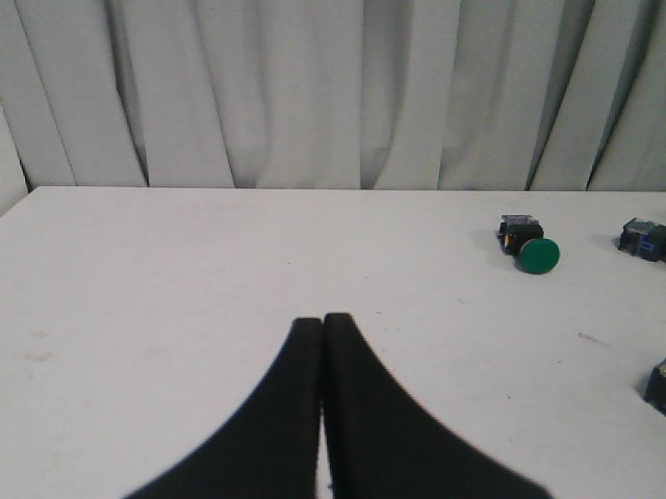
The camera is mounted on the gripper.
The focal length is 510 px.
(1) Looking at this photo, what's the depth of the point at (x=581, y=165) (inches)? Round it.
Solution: ~26 in
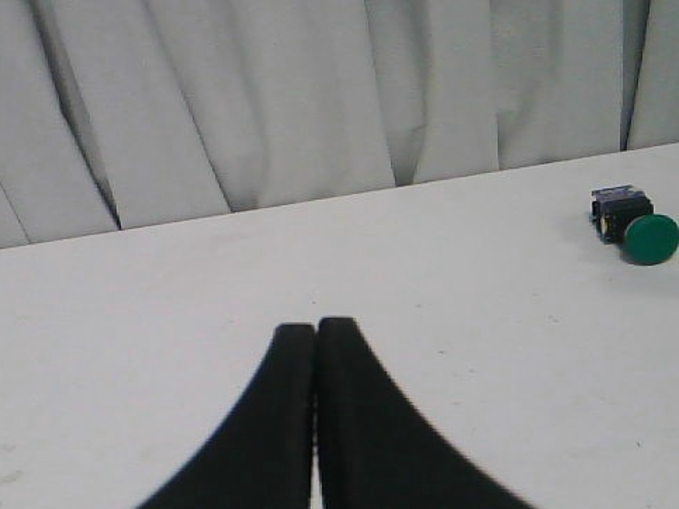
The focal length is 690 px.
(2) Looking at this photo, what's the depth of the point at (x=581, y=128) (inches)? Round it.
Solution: ~26 in
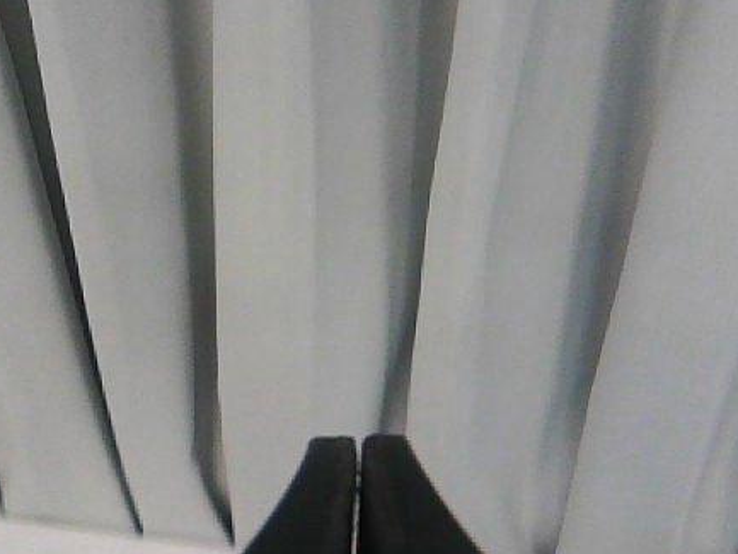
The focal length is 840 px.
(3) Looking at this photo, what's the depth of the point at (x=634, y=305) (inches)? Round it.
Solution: ~19 in
